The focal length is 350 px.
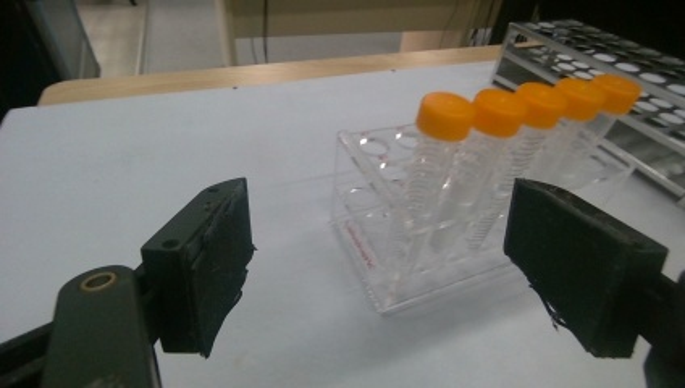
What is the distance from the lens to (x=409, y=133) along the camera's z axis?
21.3cm

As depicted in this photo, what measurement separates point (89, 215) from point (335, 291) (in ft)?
0.568

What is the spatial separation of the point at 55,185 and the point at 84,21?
115.27 inches

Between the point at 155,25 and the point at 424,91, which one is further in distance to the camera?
the point at 155,25

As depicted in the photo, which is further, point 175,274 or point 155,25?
point 155,25

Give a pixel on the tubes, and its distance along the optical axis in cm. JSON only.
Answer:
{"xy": [517, 152], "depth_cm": 15.8}

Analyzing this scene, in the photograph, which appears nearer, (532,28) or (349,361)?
(349,361)

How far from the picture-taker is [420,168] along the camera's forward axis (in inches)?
5.76

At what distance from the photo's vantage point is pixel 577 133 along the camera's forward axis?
0.159 metres

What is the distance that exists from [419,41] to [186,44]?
1473 millimetres

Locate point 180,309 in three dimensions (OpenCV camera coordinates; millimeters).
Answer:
(-31, 22, 66)

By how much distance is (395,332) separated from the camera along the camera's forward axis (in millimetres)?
191

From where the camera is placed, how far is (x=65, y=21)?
132.9 centimetres

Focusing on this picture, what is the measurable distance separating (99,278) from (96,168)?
25.4 cm

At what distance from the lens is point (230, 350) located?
0.177m

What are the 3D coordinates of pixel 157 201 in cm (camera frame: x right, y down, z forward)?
(-13.2, 0.5, 24.9)

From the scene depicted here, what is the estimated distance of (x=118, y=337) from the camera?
0.049m

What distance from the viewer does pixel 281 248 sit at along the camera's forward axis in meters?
0.228
